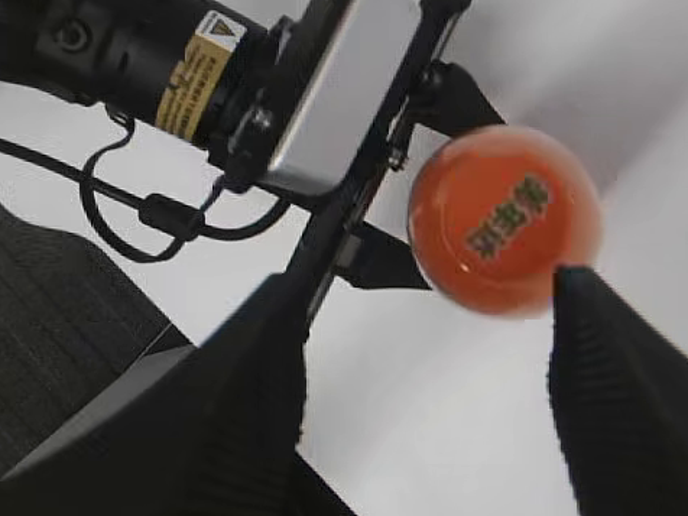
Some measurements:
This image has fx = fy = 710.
Lining the jaws up with the orange cap requires a translation of 0.018 metres to the right and 0.002 metres up.
The left-right offset of the label near (192, 81) with respect to the end effector is 0.084 metres to the left.
The label near (192, 81) lies ahead of the gripper tips, along the gripper axis, by 0.156 metres.
To be level with the orange cap, the gripper must still advance 0.043 metres.
